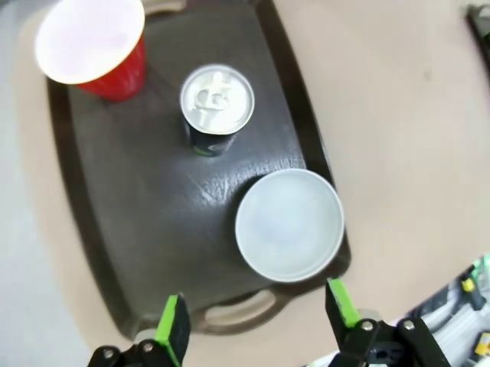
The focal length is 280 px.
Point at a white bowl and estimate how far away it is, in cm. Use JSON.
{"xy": [289, 217], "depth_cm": 30.5}
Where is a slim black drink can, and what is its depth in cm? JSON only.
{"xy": [217, 95], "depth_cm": 17.5}
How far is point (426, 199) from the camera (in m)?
0.36
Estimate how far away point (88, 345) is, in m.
0.28
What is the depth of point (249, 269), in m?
0.32
